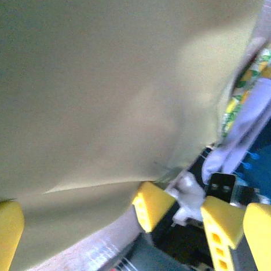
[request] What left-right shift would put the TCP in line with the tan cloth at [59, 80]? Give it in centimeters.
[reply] Left by 2.6 centimeters.
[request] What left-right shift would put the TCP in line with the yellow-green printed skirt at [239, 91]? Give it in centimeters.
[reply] Right by 17.9 centimeters.
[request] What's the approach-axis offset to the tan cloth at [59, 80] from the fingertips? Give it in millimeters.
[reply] 11 millimeters.
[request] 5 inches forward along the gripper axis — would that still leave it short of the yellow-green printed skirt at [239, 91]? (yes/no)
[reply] Yes.
